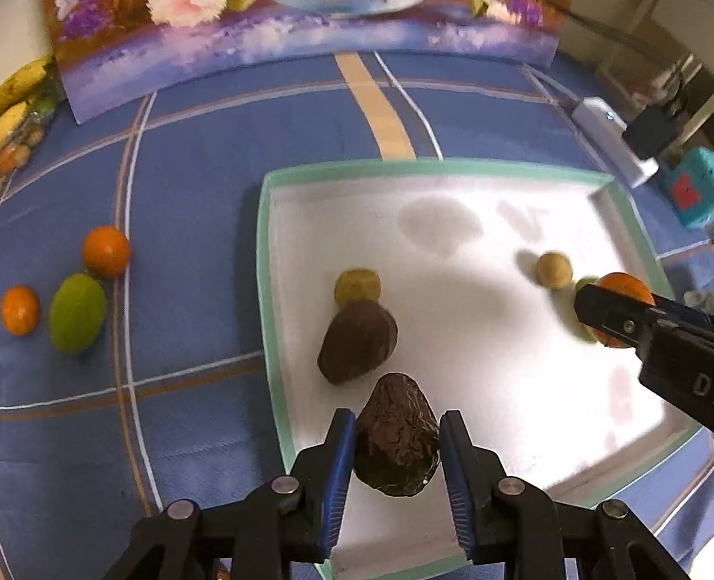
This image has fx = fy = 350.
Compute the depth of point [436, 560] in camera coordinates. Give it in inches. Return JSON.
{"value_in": 5.2}
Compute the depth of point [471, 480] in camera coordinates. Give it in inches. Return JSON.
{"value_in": 2.8}
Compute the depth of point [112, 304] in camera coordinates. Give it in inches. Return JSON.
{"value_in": 7.4}
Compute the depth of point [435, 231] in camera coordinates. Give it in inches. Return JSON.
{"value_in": 8.9}
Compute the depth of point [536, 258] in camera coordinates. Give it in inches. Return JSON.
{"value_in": 8.9}
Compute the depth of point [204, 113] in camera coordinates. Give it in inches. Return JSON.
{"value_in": 10.2}
